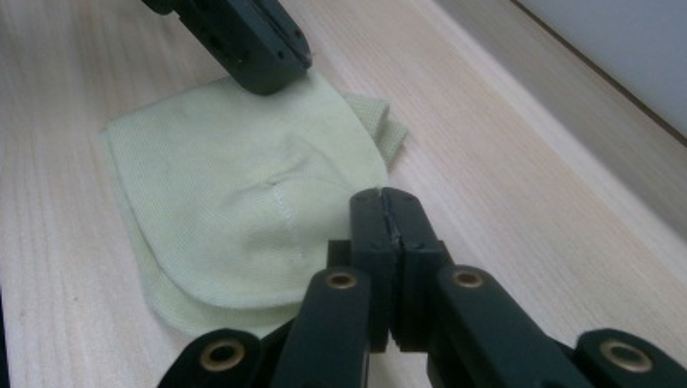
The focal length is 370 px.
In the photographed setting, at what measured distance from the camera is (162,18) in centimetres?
18.1

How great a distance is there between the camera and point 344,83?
0.524ft

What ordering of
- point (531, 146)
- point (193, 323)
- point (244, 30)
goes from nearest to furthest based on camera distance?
point (193, 323), point (244, 30), point (531, 146)

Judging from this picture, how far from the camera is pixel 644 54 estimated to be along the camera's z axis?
0.134m

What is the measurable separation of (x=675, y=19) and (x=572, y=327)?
10.4 centimetres

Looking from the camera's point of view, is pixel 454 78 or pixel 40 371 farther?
pixel 454 78

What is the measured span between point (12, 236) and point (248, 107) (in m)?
0.093

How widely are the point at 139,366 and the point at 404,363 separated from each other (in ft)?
0.255

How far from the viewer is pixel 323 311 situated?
5.9 cm

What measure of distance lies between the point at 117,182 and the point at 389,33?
0.428ft

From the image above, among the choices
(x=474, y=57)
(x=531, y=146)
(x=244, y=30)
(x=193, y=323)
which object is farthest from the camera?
(x=474, y=57)

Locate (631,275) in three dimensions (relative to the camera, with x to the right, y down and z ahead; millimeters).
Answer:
(94, 27, 120)

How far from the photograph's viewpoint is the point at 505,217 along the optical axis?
13.0cm

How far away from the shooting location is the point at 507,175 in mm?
138

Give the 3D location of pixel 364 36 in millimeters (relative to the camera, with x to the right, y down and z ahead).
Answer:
(10, -73, 173)

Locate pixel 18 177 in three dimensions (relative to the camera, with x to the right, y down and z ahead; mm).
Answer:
(-123, -6, 141)

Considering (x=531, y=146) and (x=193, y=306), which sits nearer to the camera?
(x=193, y=306)

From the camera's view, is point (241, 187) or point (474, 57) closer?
point (241, 187)

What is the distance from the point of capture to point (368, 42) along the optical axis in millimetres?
171

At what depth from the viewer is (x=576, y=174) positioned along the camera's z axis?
13.7 centimetres

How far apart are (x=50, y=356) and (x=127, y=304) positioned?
2.5cm

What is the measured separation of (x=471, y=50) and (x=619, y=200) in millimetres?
86

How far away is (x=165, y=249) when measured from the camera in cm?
10.1
